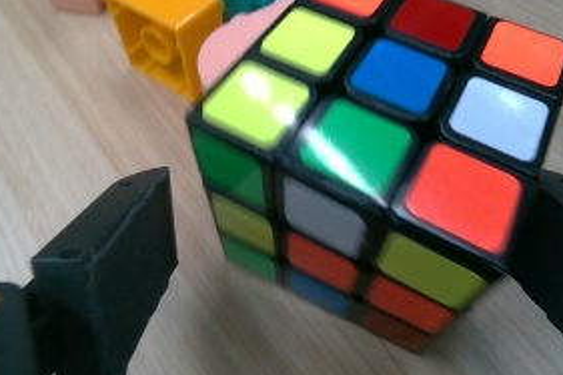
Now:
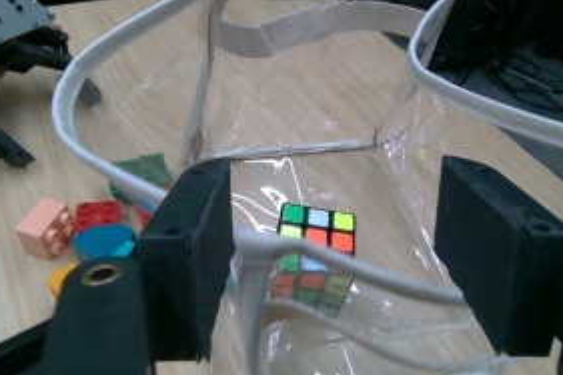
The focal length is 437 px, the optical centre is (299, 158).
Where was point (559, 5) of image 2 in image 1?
out of view
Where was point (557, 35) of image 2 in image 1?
out of view
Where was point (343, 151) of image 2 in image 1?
out of view
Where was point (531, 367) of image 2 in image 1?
out of view
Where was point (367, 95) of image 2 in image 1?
out of view
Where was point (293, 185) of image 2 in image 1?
out of view
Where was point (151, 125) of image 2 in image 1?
out of view
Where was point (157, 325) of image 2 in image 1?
on the gripper
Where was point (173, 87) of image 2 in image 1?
out of view
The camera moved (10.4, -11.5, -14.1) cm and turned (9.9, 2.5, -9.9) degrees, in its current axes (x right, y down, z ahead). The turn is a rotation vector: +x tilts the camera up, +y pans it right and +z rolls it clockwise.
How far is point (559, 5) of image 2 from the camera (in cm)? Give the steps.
Same point in image 1: out of view, so can't triangulate
Depth ≈ 193.4 cm
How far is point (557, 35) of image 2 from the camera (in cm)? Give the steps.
Same point in image 1: out of view, so can't triangulate
Depth ≈ 200.5 cm
